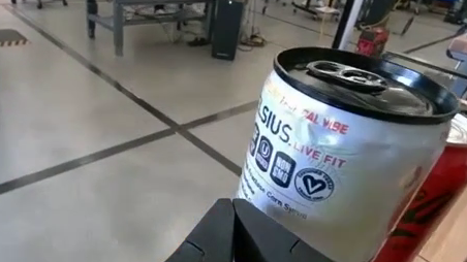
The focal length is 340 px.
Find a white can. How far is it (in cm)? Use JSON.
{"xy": [355, 113], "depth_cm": 8.5}
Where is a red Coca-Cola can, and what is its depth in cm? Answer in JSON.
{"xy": [456, 167], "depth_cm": 14.9}
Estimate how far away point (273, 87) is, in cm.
10.6
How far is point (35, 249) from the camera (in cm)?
128.8
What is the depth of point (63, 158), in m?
1.785
